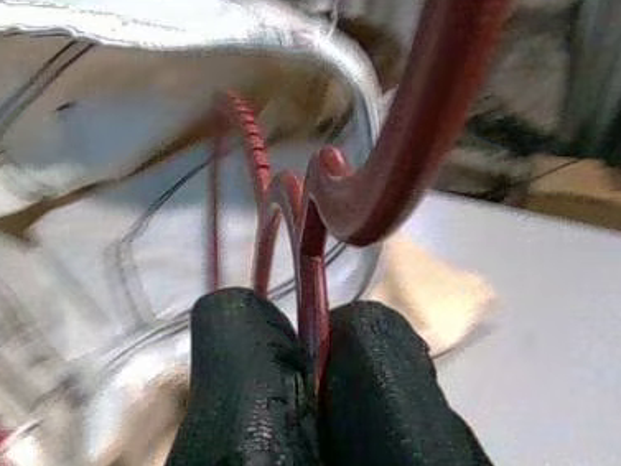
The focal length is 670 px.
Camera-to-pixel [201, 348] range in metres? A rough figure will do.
0.08 m
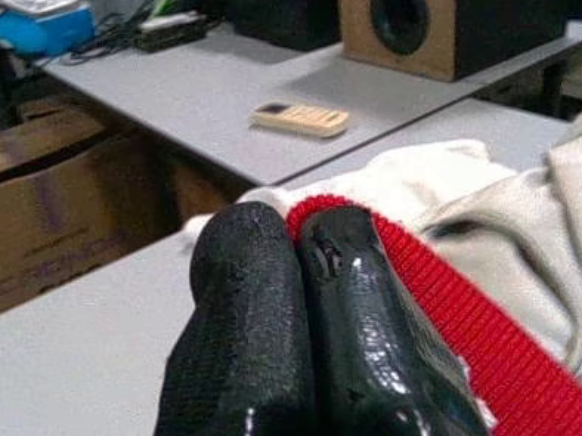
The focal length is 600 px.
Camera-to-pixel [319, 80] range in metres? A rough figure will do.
0.85 m
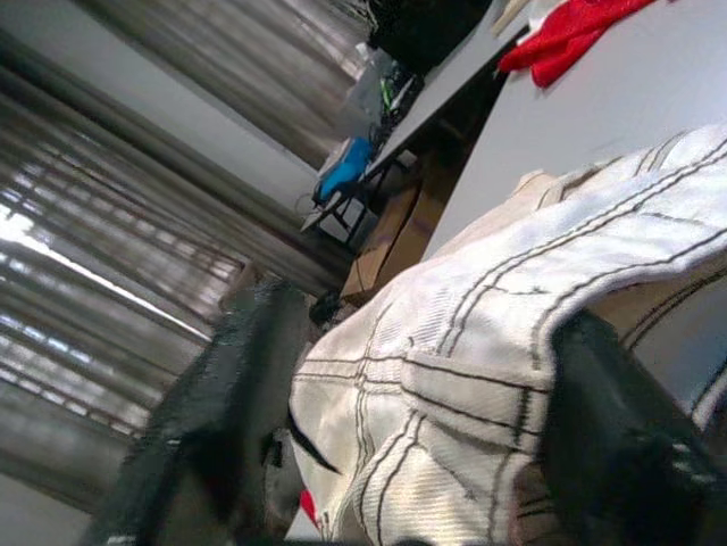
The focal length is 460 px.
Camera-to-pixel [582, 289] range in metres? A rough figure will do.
0.08 m
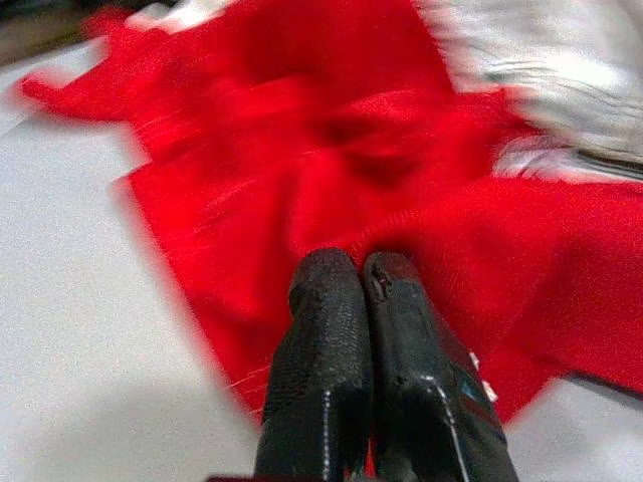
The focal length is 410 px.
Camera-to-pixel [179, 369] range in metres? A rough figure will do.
0.15 m
